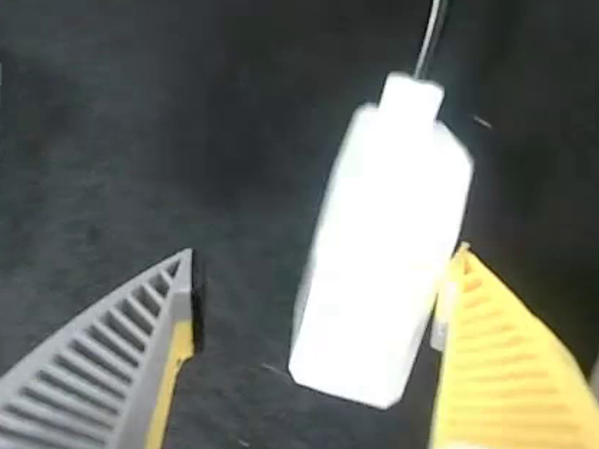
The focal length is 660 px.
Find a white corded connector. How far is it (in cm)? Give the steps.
Location: (383, 243)
Edge pixels: (341, 398), (428, 82)
Size in the image = √((428 - 341)² + (398 - 82)²) = 328 px
Physical size ≈ 6.0 cm
Depth = focal length · physical size / size in the image = 660 · 6.0 / 328 = 12.1 cm
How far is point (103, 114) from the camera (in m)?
0.141
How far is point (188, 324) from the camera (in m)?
0.113
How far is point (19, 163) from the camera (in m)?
0.143
